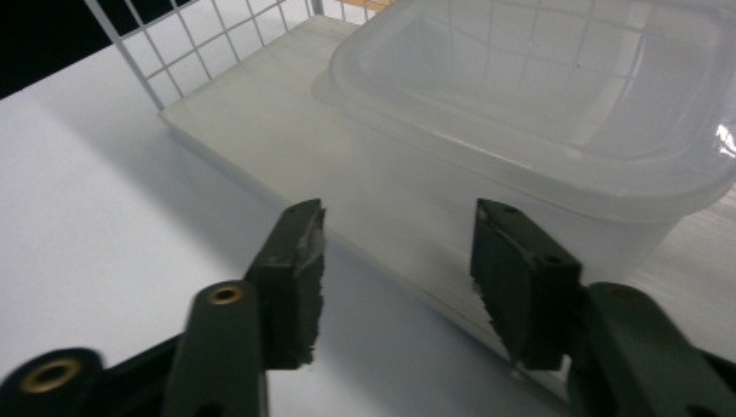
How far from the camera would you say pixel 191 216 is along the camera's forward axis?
207 mm

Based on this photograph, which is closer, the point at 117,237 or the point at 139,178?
the point at 117,237

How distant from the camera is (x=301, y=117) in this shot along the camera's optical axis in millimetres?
226

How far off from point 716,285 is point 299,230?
147 millimetres

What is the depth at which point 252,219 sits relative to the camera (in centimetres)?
20.0

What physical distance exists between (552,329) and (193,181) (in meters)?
0.210

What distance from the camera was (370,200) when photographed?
0.180 meters

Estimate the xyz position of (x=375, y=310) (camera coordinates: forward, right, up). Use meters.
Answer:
(0.160, 0.004, -0.043)

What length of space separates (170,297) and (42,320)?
0.063 m

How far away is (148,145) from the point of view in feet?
0.825

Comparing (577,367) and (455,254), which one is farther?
(455,254)

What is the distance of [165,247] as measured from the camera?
7.71 inches

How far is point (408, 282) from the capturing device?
0.507ft

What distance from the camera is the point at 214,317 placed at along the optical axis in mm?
65

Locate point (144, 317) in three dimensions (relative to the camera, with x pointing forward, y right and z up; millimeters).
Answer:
(172, -102, -50)

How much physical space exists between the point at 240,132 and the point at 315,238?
156 mm

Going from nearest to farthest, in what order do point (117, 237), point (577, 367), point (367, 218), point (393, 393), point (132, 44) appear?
point (577, 367) < point (393, 393) < point (367, 218) < point (117, 237) < point (132, 44)
